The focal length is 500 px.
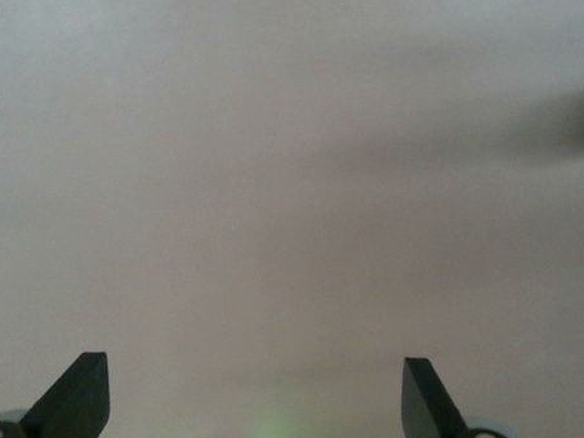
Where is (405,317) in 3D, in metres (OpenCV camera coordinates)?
(0.148, 0.128, 0.662)

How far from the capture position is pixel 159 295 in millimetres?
619

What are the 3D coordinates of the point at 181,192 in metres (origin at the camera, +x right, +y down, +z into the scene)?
(-0.127, -0.031, 0.571)

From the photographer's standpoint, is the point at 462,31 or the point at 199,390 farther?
the point at 199,390

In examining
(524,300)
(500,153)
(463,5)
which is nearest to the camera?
(463,5)

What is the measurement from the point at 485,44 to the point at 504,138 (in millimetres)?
113

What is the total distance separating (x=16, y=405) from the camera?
0.66 m

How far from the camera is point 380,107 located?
554 mm

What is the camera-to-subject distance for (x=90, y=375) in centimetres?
13.9

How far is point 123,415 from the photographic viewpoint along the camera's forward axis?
2.242 feet

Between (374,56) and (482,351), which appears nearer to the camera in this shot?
(374,56)

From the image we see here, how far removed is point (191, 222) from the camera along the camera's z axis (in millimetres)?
586

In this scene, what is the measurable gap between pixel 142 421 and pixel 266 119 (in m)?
0.45

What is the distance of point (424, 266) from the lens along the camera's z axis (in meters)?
0.64

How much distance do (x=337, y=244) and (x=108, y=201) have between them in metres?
0.27

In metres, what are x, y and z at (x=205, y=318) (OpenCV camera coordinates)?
(-0.109, 0.125, 0.637)

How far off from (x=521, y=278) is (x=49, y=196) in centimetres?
59.1

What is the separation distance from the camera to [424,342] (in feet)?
2.23

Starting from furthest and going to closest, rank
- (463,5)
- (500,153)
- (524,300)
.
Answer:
(524,300) → (500,153) → (463,5)

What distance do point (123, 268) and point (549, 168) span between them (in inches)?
20.81

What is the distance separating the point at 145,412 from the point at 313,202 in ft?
1.22

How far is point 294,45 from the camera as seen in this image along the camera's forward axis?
1.708ft
